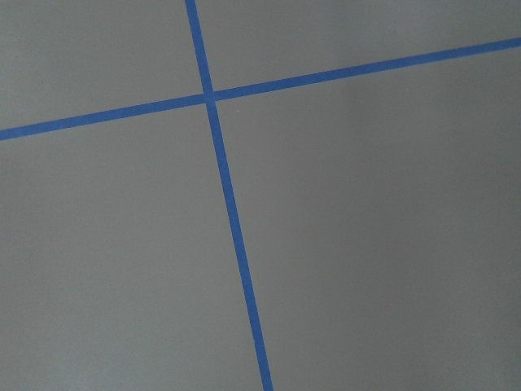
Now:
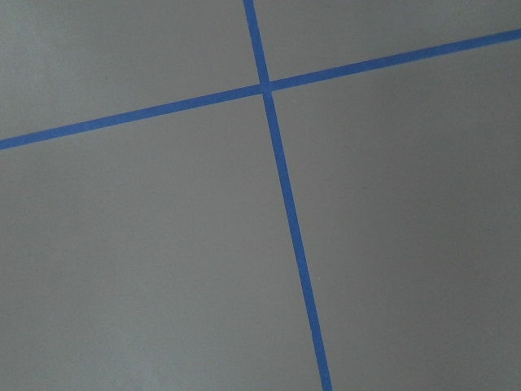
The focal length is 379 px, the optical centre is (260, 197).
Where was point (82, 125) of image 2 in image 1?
[16, 130]
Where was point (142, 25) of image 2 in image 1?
[81, 30]
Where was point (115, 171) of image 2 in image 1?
[51, 179]
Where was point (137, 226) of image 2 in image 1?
[76, 236]
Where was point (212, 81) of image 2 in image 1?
[155, 89]
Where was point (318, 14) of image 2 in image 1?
[260, 27]
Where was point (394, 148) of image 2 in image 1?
[332, 159]
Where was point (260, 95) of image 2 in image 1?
[204, 105]
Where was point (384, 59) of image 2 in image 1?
[323, 73]
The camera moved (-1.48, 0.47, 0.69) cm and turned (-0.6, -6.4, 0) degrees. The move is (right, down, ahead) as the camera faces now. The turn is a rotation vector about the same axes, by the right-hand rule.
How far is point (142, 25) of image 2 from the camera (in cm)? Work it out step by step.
In image 1: (81, 30)
Lens distortion: small
Without the rotation = (81, 30) rotated by (0.6, 6.4, 0) degrees = (130, 33)
Shift in x = 130 - 142 = -12 px
Pixels from centre = 130 - 260 = -130 px
Depth = (focal length × move right - pixels from centre × move ahead) / shift = (379 × (-1.48) - (-130) × 0.69) / (-12) = (-560.92 - (-89.7)) / (-12) = -471.22 / (-12) = 39.3 cm
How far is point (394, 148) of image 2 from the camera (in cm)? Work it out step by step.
In image 1: (332, 159)
Lens distortion: small
Without the rotation = (332, 159) rotated by (0.6, 6.4, 0) degrees = (377, 154)
Shift in x = 377 - 394 = -17 px
Pixels from centre = 377 - 260 = 117 px
Depth = (focal length × move right - pixels from centre × move ahead) / shift = (379 × (-1.48) - 117 × 0.69) / (-17) = (-560.92 - 80.73) / (-17) = -641.65 / (-17) = 37.7 cm
